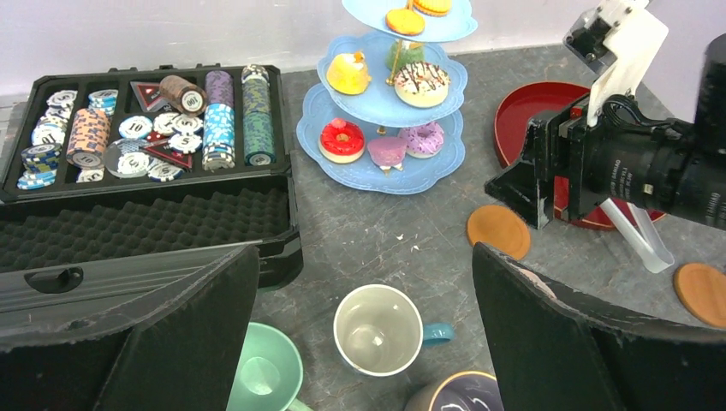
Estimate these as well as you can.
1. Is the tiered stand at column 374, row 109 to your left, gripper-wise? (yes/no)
no
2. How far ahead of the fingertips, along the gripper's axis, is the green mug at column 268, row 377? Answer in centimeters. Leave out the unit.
2.9
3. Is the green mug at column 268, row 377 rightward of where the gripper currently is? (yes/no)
no
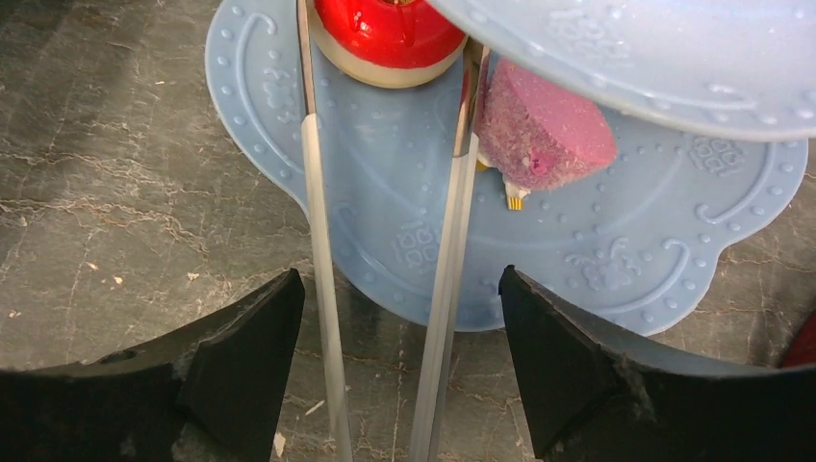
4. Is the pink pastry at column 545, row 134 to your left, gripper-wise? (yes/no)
no
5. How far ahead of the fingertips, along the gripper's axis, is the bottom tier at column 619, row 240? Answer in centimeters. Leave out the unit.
2.8
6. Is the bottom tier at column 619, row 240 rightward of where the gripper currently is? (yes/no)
yes
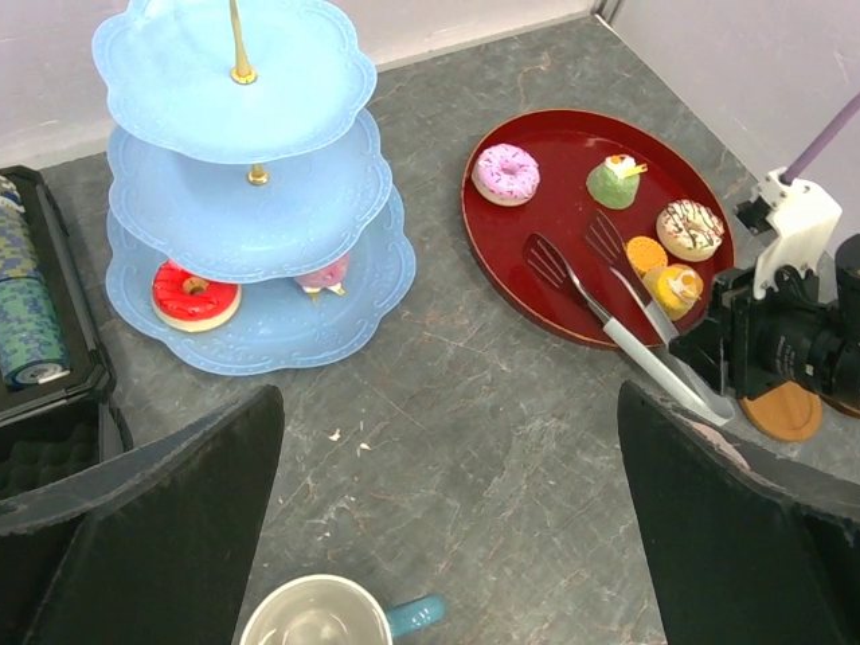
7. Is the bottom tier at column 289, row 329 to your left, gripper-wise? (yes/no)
yes
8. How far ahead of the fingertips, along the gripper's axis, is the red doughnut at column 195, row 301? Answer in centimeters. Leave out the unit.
22.3
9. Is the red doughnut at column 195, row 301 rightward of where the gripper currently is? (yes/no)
no
